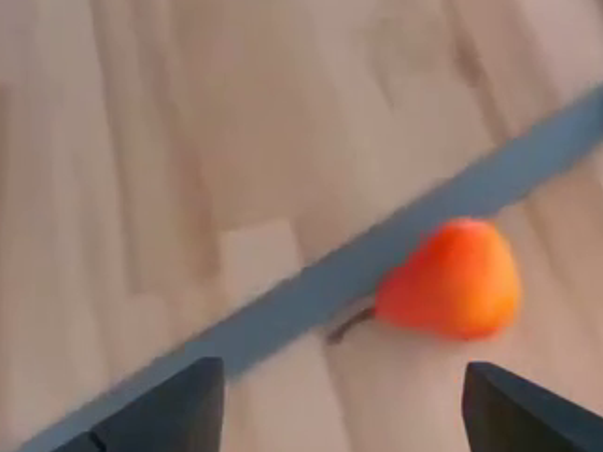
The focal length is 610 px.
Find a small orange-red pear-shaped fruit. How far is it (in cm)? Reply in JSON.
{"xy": [447, 296], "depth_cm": 14.8}
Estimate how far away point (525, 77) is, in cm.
18.9
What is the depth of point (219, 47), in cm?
19.5
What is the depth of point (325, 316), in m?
0.167
